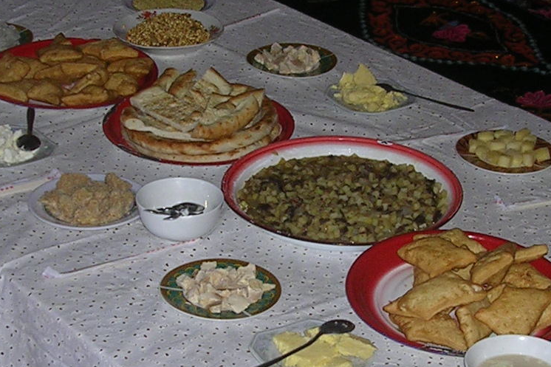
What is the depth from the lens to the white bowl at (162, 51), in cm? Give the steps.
Edges: (116, 37), (223, 28)
True size across the line of sight ≈ 18.3 cm
Size in pixels = √((223 - 116)² + (37 - 28)²) = 107 px
Focal length ≈ 1660 px
Depth = focal length · true size / size in pixels = 1660 · 18.3 / 107 = 283.9 cm
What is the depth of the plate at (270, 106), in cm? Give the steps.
Edges: (103, 133), (293, 129)
True size across the line of sight ≈ 30.5 cm
Size in pixels = √((293 - 103)² + (133 - 129)²) = 190 px
Depth = focal length · true size / size in pixels = 1660 · 30.5 / 190 = 266.5 cm
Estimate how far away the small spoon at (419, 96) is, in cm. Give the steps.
Edges: (377, 83), (472, 111)
True size across the line of sight ≈ 16.8 cm
Size in pixels = √((472 - 377)² + (111 - 83)²) = 99 px
Depth = focal length · true size / size in pixels = 1660 · 16.8 / 99 = 281.7 cm
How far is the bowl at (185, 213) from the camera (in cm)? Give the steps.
Edges: (136, 204), (224, 204)
True size across the line of sight ≈ 12.7 cm
Size in pixels = 224 - 136 = 88 px
Depth = focal length · true size / size in pixels = 1660 · 12.7 / 88 = 239.6 cm
